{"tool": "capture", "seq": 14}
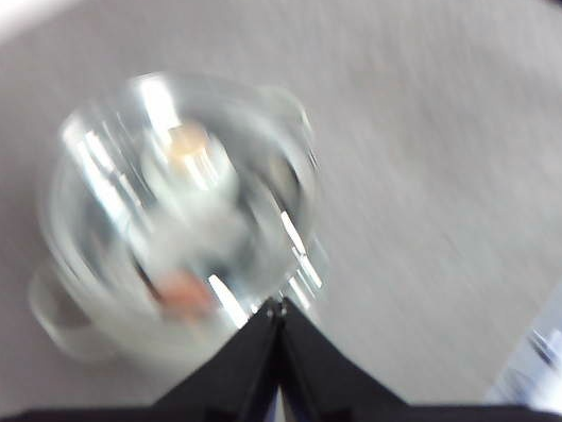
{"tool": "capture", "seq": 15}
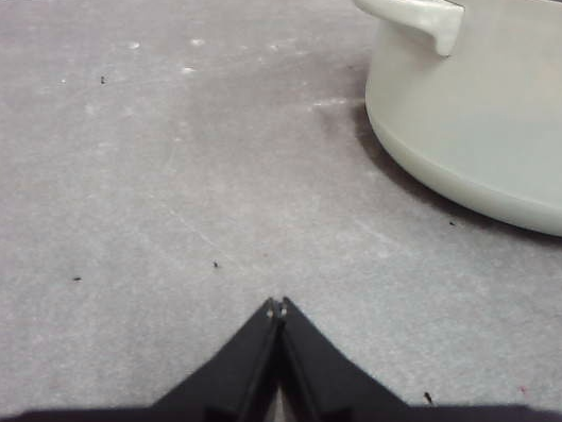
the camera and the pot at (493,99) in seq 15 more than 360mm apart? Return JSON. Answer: {"answer": false}
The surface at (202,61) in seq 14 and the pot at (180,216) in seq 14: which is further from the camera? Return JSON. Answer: {"answer": "surface at (202,61) in seq 14"}
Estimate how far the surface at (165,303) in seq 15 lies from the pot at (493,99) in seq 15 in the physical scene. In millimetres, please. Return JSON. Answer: {"answer_mm": 193}
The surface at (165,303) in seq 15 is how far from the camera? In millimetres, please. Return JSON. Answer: {"answer_mm": 243}
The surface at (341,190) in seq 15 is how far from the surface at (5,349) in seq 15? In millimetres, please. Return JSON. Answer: {"answer_mm": 209}
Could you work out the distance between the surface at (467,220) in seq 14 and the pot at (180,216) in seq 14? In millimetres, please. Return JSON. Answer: {"answer_mm": 381}
